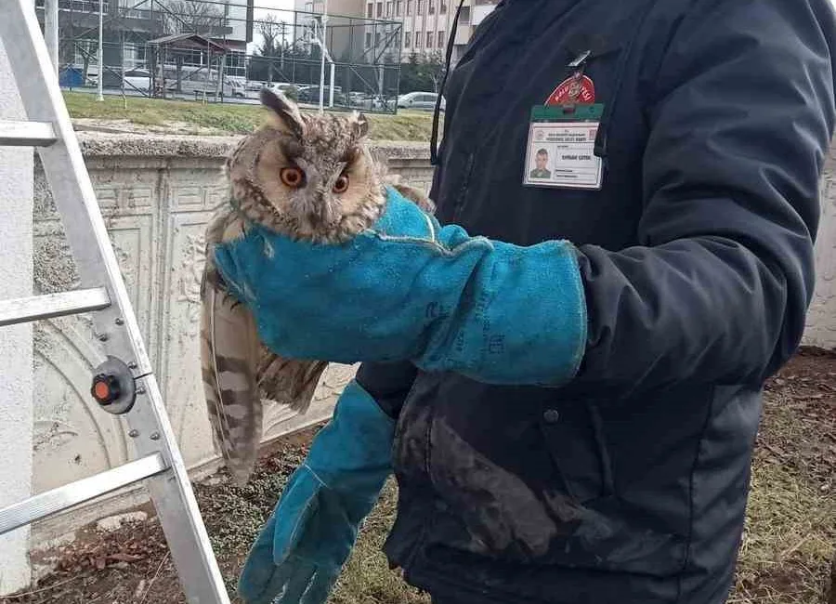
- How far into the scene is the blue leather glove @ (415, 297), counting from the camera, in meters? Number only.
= 0.997
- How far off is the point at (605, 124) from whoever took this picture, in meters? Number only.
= 1.125
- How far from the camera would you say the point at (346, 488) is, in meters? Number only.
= 1.484
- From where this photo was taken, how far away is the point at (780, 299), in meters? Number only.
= 0.995
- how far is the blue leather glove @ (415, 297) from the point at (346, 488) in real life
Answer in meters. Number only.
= 0.541
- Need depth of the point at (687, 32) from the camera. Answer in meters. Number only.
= 1.077
